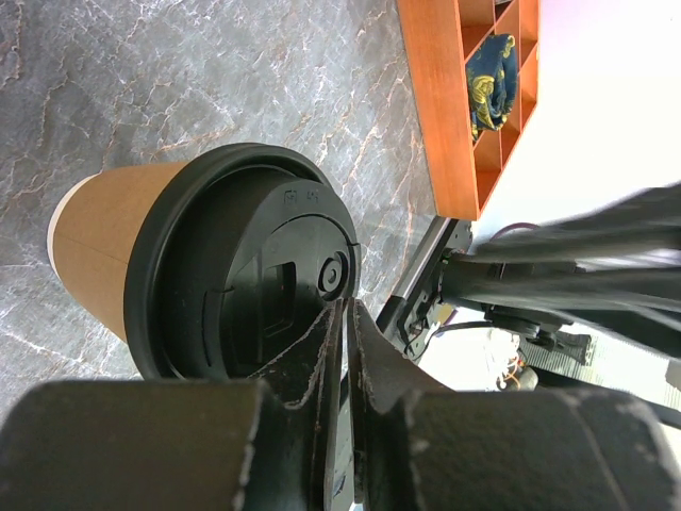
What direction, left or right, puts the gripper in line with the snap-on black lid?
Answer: Left
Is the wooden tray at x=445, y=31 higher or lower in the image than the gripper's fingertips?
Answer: Higher
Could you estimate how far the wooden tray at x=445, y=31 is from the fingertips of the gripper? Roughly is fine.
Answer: 0.28 meters
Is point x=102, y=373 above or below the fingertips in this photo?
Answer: Below
